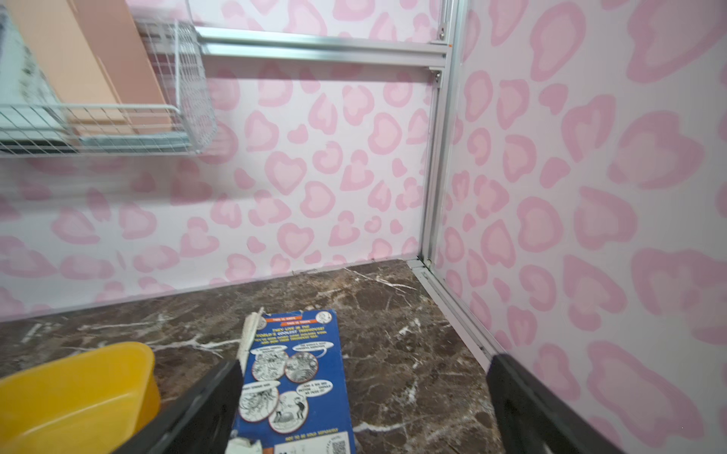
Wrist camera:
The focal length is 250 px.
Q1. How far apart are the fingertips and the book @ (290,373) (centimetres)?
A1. 23.8 cm

